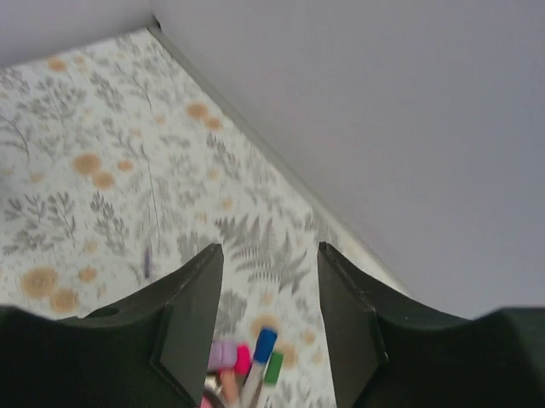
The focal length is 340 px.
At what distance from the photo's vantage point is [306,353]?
16.91 inches

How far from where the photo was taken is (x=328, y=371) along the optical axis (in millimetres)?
424

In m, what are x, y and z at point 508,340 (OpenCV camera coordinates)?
(0.024, 0.013, 0.033)

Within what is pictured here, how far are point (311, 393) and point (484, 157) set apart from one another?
0.332 meters

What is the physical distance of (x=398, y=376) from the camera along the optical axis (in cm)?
5.8

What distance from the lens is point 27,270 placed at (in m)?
0.413

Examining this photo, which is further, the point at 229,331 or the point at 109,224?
the point at 109,224

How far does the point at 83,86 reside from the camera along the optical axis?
569 millimetres

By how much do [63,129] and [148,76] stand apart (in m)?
0.179

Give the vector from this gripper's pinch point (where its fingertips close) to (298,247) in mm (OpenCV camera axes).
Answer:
(40, 41, 350)

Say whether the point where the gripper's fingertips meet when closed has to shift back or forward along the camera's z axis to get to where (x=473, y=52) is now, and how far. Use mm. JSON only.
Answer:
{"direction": "forward", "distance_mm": 139}

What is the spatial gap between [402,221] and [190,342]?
1.386 feet

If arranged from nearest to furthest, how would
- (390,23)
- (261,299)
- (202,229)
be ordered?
(390,23) < (261,299) < (202,229)

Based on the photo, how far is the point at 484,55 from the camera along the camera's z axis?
28.3 cm

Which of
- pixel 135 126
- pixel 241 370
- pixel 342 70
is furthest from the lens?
pixel 135 126

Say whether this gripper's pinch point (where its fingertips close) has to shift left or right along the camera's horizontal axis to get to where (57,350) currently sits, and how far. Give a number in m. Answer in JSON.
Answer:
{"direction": "left", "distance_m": 0.026}

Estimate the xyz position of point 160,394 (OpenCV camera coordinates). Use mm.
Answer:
(-24, 41, 72)

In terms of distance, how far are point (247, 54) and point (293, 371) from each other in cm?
46.4

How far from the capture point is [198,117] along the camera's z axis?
1.914 feet

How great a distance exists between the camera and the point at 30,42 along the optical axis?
588 millimetres

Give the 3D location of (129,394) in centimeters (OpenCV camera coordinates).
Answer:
(-2.6, 3.4, 6.0)

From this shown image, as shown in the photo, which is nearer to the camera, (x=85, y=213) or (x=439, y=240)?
(x=439, y=240)

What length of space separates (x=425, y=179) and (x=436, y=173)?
0.018 meters

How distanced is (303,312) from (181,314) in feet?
1.293

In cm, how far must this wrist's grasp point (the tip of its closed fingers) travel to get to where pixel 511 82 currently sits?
27.0

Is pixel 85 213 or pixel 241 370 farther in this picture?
pixel 85 213

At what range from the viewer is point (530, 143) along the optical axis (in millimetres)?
290
